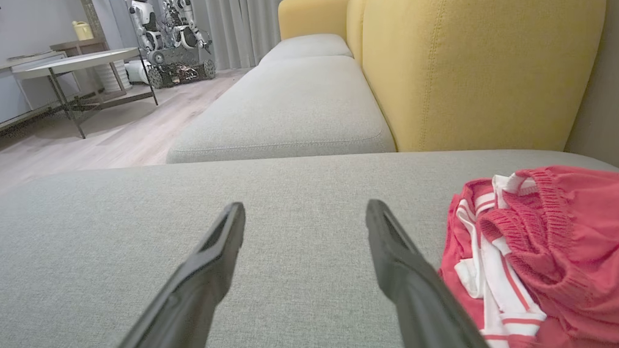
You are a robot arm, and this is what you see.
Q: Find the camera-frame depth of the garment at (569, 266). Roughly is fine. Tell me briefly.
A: Close to 194 millimetres.
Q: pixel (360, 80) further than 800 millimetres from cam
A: yes
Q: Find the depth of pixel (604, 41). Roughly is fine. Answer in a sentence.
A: It's 500 millimetres away.
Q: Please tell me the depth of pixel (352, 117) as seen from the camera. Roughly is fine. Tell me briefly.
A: Approximately 737 millimetres.
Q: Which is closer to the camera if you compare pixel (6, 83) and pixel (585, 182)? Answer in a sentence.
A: The nearer one is pixel (585, 182).
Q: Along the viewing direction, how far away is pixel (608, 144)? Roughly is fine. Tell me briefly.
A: Roughly 508 millimetres.
